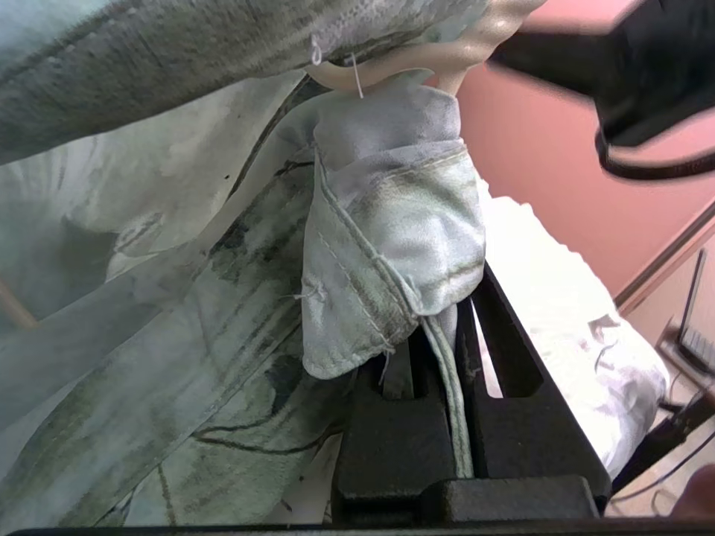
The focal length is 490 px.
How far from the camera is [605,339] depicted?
1292 millimetres

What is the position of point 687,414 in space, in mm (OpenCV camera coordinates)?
(766, 340, 1067)

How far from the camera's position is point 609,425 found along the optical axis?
0.94m

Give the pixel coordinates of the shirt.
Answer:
[387,254]

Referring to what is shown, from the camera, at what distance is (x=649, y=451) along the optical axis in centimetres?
109.9

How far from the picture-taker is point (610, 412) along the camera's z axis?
3.151 feet

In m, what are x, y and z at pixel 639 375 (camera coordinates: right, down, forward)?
(0.720, 0.276, 1.186)

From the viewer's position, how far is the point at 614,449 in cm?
93.1

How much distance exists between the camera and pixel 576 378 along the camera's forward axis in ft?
3.19

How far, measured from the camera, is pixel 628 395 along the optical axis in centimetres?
107.9

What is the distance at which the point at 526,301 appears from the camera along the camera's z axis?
997 mm
